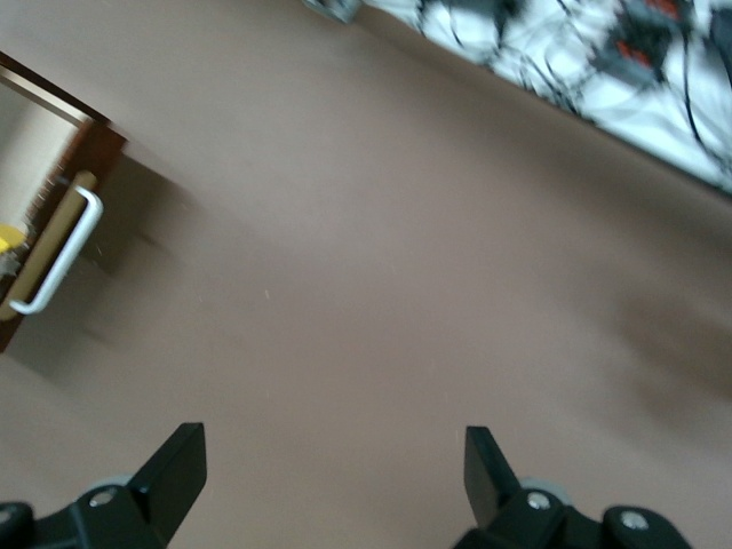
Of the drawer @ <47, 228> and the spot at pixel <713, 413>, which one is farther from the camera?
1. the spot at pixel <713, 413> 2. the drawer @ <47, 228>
1

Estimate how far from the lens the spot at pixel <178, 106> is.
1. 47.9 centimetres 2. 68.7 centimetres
2

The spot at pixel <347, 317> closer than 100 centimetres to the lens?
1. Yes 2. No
1

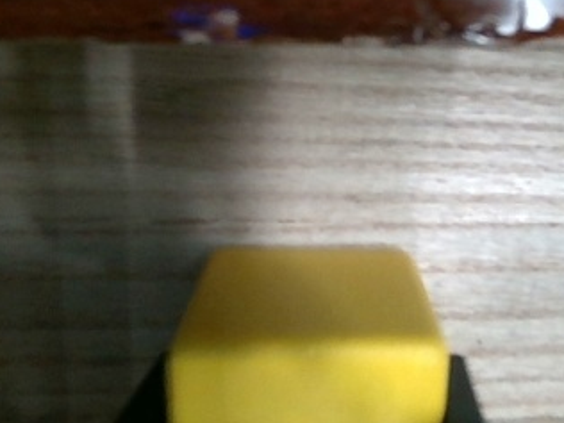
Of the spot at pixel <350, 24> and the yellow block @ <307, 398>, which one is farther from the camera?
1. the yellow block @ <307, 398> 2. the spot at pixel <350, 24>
1

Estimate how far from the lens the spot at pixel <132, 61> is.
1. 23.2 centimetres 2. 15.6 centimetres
2

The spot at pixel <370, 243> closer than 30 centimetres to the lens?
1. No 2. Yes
2

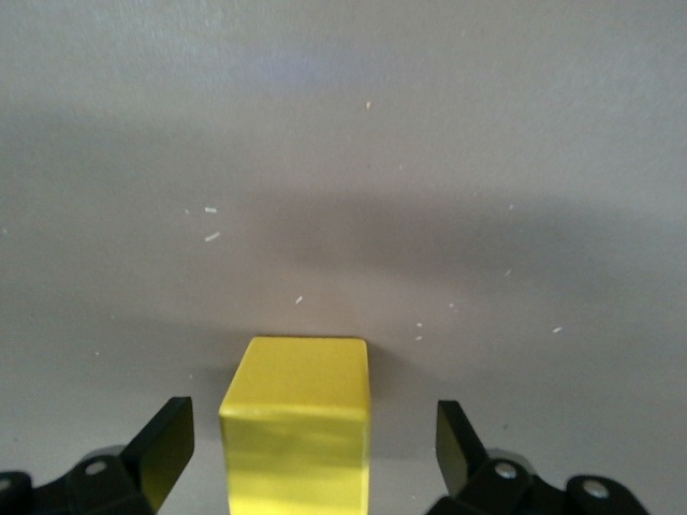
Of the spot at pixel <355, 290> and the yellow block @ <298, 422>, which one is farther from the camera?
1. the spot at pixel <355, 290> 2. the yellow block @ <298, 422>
1

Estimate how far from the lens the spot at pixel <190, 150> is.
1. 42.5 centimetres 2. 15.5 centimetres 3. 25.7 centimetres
2

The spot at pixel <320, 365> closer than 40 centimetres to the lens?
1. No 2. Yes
2

